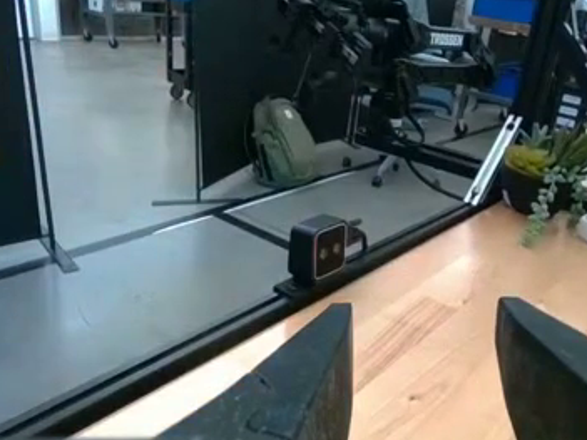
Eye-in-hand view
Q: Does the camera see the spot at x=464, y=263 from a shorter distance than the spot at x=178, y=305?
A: Yes.
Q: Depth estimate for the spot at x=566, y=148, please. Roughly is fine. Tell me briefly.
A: Looking through the camera, the spot at x=566, y=148 is about 0.7 m away.
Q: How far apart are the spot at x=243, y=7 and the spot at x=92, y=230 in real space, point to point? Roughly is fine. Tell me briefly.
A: The 3D distance between the spot at x=243, y=7 and the spot at x=92, y=230 comes to 1.2 m.
